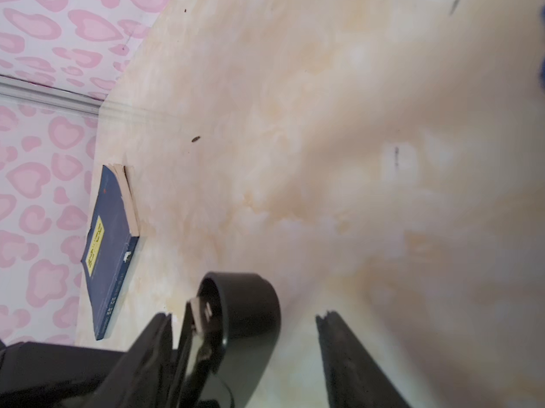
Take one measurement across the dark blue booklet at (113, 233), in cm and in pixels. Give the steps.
Real size ≈ 19.9 cm
Opposite edges: (93, 322), (126, 176)
Apparent size = √((126 - 93)² + (322 - 176)²) = 150 px
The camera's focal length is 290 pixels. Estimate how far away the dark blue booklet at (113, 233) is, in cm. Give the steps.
Depth = focal length × real size / apparent size = 290 × 19.9 / 150 = 38.5 cm
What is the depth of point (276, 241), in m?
0.146
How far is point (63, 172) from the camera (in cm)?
66.8
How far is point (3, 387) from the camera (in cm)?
10.3
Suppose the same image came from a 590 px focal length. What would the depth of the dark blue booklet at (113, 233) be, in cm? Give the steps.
Depth = focal length × real size / apparent size = 590 × 19.9 / 150 = 78.3 cm
